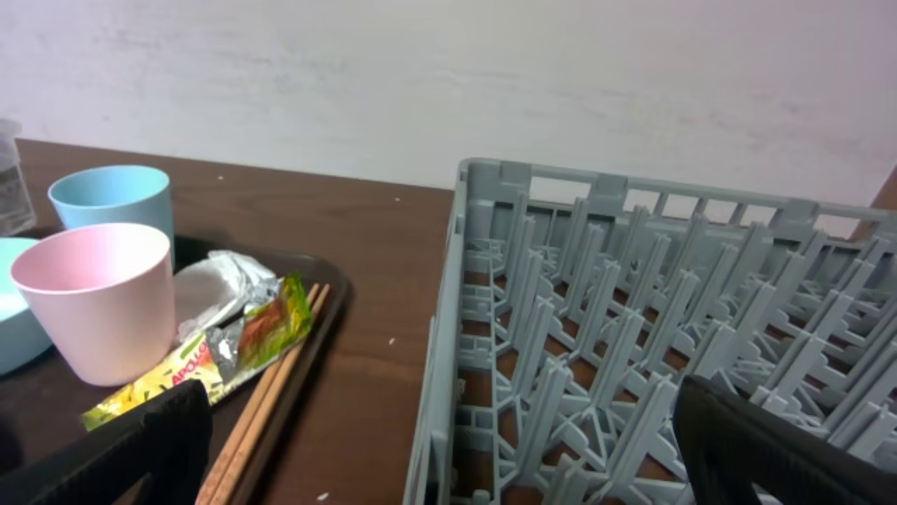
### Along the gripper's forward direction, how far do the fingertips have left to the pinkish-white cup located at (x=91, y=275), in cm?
about 18.4 cm

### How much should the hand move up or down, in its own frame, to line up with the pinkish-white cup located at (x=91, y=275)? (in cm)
6.5 cm down

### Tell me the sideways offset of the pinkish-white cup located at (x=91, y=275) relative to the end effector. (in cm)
22.9 cm to the left

